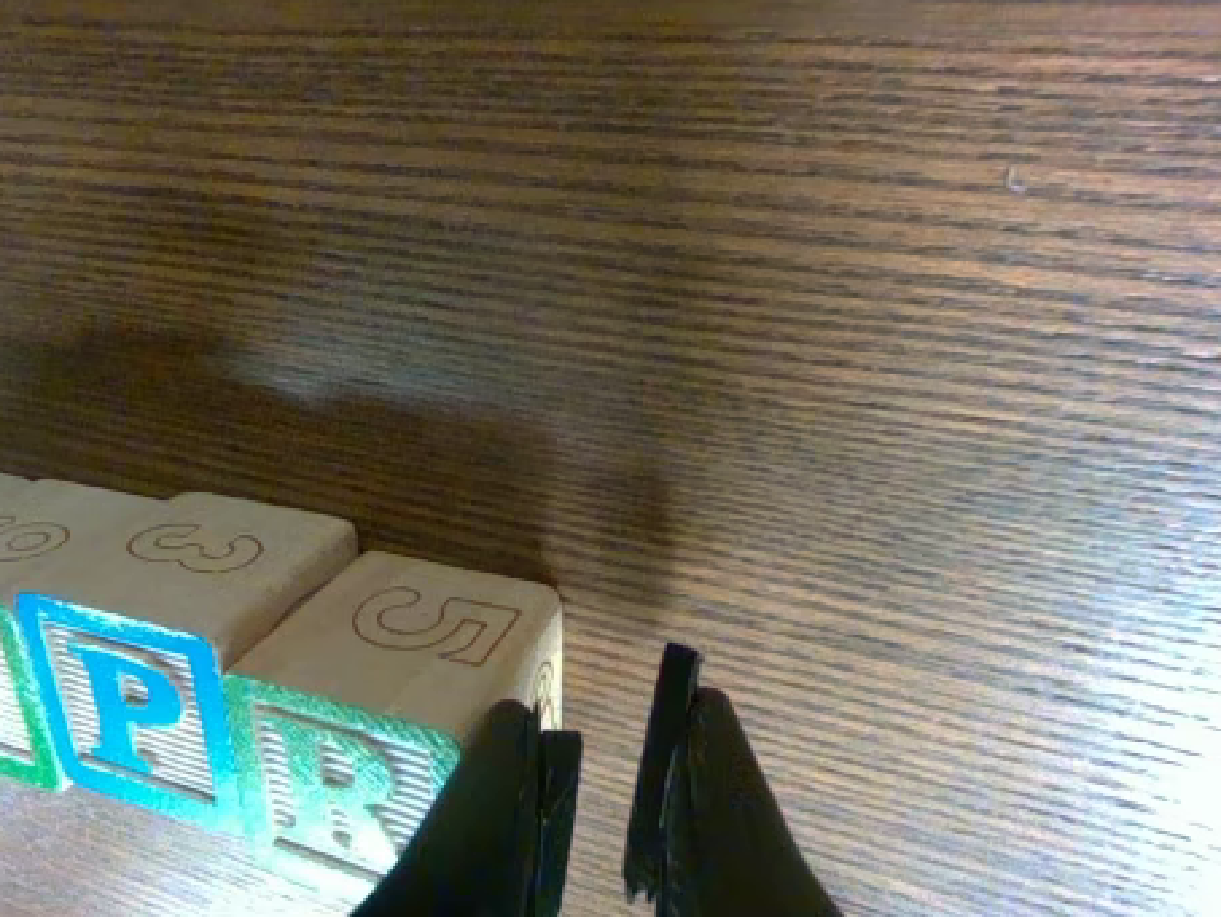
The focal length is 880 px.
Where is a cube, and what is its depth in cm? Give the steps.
Pixel: (423, 638)
Opposite edges: (244, 827), (522, 581)
Apparent size = √((522 - 244)² + (827 - 581)²) = 371 px
Real size ≈ 4.4 cm
Distance from the camera = focal length × real size / apparent size = 880 × 4.4 / 371 = 10.4 cm
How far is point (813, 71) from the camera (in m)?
0.08
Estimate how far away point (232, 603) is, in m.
0.10
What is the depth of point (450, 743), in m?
0.09
